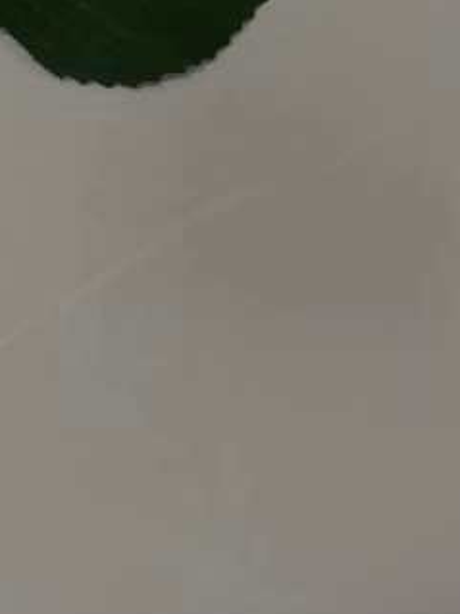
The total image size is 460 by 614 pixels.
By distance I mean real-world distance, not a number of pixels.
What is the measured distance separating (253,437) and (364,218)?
0.237 ft

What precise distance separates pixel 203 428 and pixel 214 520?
0.027 meters

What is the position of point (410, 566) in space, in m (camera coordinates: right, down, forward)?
(0.052, 0.075, 0.216)

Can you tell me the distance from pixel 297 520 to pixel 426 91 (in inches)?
5.24

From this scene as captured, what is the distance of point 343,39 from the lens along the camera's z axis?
22.6 centimetres

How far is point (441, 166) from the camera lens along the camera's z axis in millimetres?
223

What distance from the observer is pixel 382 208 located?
22.2 cm

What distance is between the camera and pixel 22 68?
0.739ft

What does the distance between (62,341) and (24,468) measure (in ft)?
0.123

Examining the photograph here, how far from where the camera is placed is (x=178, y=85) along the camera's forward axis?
22.5 cm

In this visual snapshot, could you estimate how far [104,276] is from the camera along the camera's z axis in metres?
0.221

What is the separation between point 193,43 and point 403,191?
2.99 inches

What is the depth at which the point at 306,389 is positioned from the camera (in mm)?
219

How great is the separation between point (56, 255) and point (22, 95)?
49 millimetres

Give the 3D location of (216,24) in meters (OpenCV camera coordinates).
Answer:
(-0.004, -0.084, 0.223)

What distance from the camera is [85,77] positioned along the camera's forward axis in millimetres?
225

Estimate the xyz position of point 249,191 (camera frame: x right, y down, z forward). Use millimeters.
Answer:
(6, -34, 223)

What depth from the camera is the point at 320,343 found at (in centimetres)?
22.0
